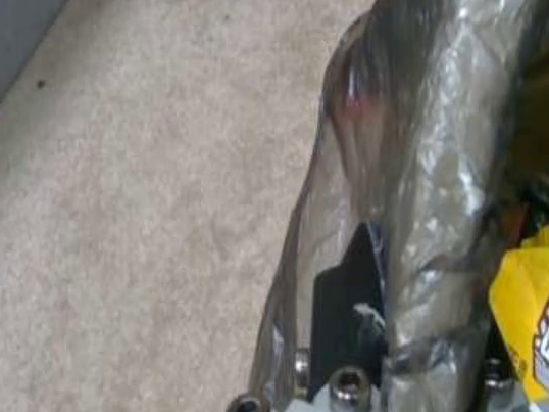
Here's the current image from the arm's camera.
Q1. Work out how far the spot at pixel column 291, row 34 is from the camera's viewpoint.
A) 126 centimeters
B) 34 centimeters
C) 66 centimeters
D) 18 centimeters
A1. C

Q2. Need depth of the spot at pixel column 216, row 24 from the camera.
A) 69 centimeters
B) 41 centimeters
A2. A

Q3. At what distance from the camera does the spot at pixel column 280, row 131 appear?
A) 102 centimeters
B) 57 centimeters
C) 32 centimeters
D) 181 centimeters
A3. B

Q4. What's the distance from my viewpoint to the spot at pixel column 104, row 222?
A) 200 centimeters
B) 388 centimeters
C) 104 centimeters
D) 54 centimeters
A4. D

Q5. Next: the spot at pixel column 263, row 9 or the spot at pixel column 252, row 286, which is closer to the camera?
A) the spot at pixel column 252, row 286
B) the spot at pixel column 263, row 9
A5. A

